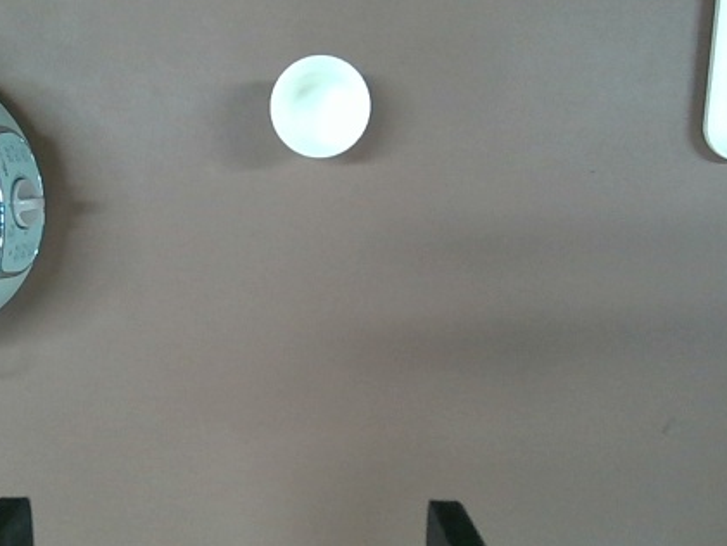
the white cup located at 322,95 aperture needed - 3.1 inches
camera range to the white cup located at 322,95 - 20.9 inches
